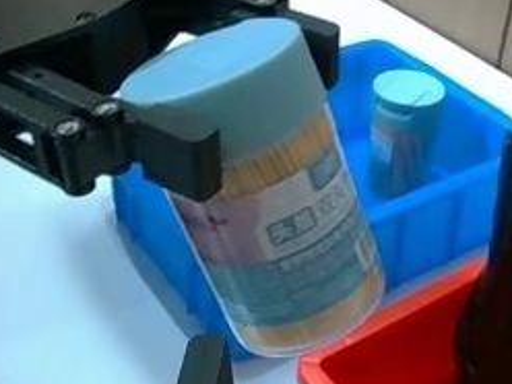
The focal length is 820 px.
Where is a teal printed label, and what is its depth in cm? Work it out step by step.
Location: (288, 248)
Endpoints: (208, 271), (361, 216)
Size in the image = sqrt((361 - 208)^2 + (271 - 216)^2) = 163 px
Actual size ≈ 4.2 cm
Distance = focal length * actual size / size in the image = 820 * 4.2 / 163 = 21.1 cm
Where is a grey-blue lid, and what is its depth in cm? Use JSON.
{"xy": [246, 77], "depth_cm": 19.0}
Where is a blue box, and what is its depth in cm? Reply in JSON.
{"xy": [438, 221], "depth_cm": 48.9}
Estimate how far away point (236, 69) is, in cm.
19.3
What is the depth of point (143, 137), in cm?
18.7
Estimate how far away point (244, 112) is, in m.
0.191
